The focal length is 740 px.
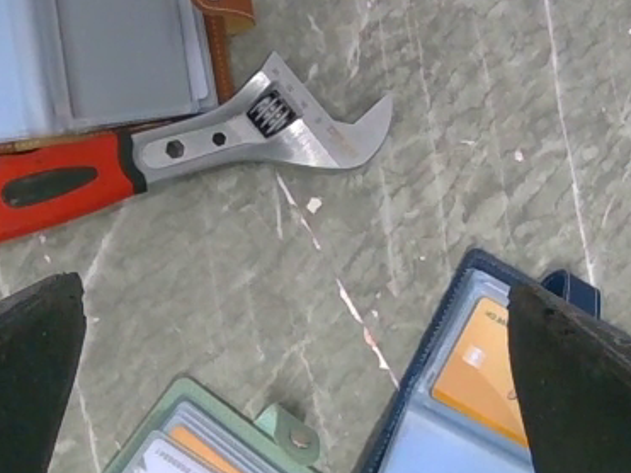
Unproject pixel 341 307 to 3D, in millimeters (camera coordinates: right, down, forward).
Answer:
(12, 34, 358)

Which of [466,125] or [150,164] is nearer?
[150,164]

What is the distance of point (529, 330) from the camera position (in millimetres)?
132

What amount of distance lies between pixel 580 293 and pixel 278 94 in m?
0.176

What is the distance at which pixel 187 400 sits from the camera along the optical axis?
337 mm

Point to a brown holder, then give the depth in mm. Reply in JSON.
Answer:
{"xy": [29, 41], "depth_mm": 325}

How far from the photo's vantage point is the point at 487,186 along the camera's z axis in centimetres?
37.5

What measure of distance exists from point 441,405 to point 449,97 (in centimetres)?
15.3

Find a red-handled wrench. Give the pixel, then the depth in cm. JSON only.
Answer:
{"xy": [97, 177], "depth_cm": 32.4}

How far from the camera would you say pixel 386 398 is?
0.361 meters

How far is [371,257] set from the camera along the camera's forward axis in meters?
0.362

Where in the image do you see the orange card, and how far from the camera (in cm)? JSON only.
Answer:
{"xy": [480, 373], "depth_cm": 35.5}

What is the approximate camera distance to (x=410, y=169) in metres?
0.367

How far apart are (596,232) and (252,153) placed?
7.32 inches

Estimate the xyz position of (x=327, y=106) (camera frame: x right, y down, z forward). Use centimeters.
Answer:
(0.6, -6.4, 36.0)

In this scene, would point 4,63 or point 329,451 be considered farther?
point 329,451

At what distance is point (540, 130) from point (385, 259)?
0.109m

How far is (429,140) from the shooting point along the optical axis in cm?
37.0

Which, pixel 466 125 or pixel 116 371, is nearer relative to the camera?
pixel 116 371

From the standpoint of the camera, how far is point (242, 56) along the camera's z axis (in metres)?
0.353
